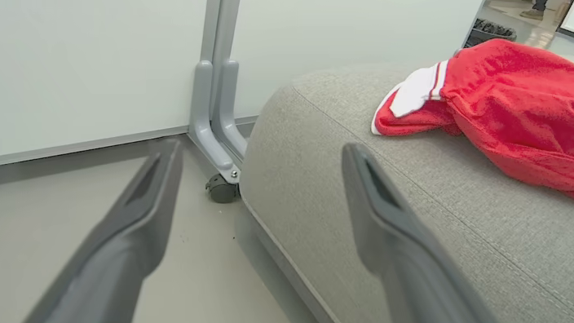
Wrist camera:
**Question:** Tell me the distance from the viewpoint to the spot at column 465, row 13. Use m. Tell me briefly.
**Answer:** Estimated at 1.340 metres.

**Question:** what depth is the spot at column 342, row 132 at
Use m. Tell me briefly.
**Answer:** About 0.511 metres from the camera.

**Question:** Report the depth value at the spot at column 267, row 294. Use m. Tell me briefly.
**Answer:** 0.685 metres.

